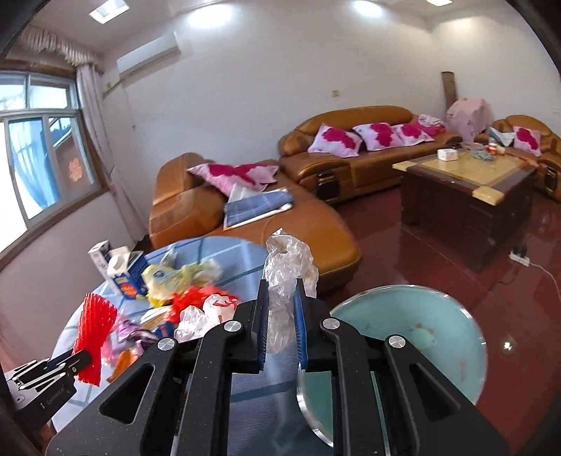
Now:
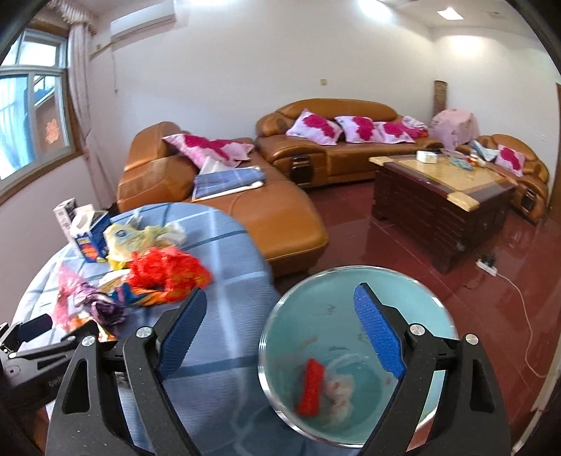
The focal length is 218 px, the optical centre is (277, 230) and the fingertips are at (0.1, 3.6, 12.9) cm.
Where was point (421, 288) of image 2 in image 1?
[449, 300]
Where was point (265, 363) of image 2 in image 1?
[304, 386]
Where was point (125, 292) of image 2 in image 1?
[169, 330]
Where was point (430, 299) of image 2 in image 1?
[458, 310]
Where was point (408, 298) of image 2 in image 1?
[436, 312]
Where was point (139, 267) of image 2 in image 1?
[179, 306]
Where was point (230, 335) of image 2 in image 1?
[270, 364]
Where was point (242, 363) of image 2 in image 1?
[282, 388]
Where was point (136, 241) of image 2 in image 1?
[175, 281]
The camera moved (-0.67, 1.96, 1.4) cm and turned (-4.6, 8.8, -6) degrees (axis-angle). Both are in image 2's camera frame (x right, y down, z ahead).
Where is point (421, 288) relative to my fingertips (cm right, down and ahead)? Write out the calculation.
In image 1: (449, 300)
Lens distortion: too large to triangulate
Depth ≈ 22.1 cm
Right of the camera ≈ 18.0 cm
Down from the camera ≈ 7.3 cm
From the fingertips = (right, down, depth) - fingertips = (18.0, 7.3, 22.1) - (0.1, 3.6, 12.9) = (17.9, 3.7, 9.2) cm
Between the fingers? no
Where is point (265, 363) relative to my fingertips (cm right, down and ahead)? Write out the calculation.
In image 1: (304, 386)
Lens distortion: too large to triangulate
Depth ≈ 17.4 cm
Right of the camera ≈ -1.1 cm
Down from the camera ≈ 12.3 cm
From the fingertips = (right, down, depth) - fingertips = (-1.1, 12.3, 17.4) - (0.1, 3.6, 12.9) = (-1.2, 8.7, 4.5) cm
Between the fingers? no
